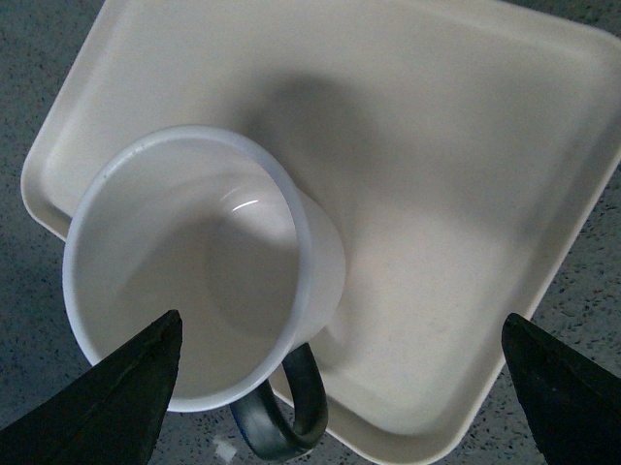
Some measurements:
Where is the mug at (192, 223) left-right relative to the gripper fingers, and how far? Give it in millimeters.

69 left

